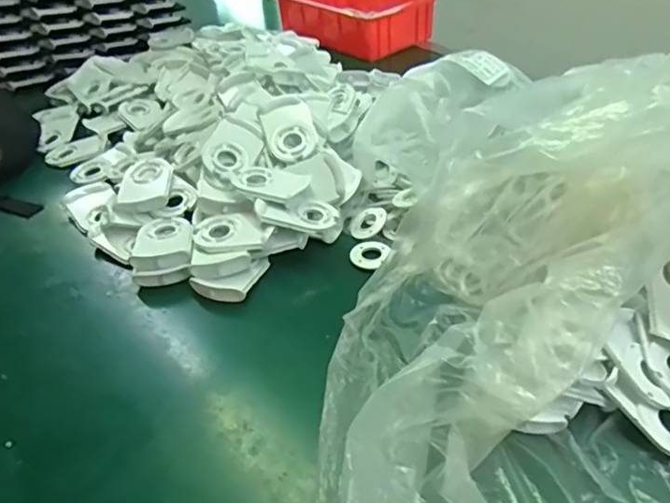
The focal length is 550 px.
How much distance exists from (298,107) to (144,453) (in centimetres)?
40.7

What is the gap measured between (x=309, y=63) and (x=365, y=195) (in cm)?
36.1

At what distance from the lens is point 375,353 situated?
0.466 metres

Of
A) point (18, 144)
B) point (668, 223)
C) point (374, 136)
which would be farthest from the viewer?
point (18, 144)

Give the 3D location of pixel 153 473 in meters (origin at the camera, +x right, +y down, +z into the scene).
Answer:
(-0.129, 0.159, 0.402)

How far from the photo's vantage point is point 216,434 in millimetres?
423

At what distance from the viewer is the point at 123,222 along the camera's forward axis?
62.8 cm

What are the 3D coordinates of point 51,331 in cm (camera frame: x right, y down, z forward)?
(-25.6, 7.3, 51.7)

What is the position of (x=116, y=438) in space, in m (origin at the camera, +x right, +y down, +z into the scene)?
(-0.164, 0.141, 0.426)

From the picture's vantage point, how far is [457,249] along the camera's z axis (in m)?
0.466

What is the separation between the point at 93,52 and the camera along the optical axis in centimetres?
108.6

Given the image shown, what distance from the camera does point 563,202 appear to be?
1.474ft

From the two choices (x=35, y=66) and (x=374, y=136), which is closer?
(x=374, y=136)

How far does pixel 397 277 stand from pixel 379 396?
0.465 ft

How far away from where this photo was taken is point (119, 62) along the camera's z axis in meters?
1.070

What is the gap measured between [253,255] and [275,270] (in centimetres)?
2.8

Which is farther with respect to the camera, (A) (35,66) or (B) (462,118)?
(A) (35,66)

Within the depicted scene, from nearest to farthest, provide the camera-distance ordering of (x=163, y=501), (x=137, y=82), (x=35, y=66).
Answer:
(x=163, y=501) < (x=137, y=82) < (x=35, y=66)

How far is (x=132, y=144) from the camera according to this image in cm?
80.1

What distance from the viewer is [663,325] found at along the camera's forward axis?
0.417m

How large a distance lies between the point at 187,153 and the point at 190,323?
25.1 cm

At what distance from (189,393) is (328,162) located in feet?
0.961

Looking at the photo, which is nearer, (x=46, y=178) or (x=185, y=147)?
(x=185, y=147)
